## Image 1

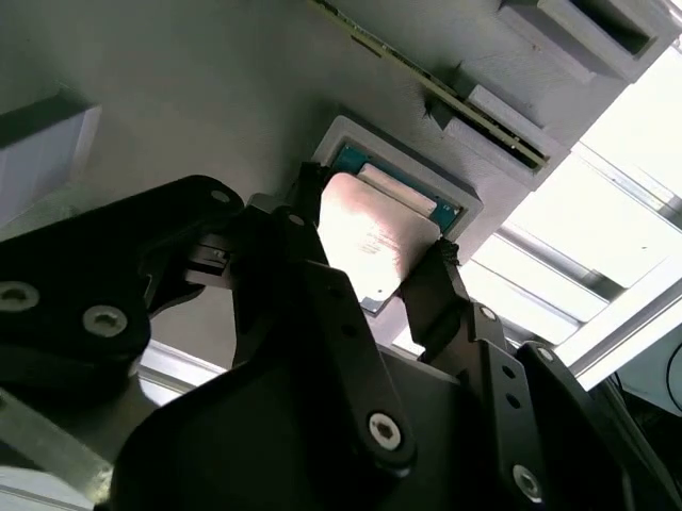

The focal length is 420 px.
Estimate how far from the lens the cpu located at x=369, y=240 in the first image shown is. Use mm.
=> 143
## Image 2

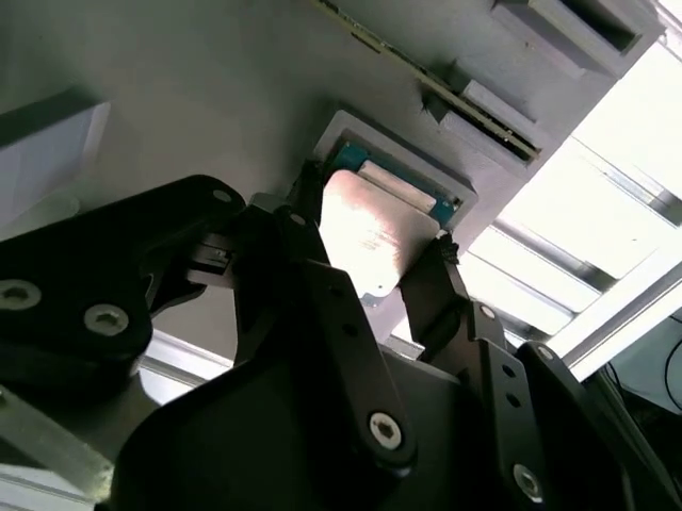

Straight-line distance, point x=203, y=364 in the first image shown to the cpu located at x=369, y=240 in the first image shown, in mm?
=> 123
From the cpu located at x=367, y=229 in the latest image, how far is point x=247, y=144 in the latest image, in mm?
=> 53
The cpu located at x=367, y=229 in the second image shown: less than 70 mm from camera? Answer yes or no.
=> no
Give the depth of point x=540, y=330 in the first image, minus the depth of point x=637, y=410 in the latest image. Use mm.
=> -1202
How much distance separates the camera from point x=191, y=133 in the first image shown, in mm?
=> 143
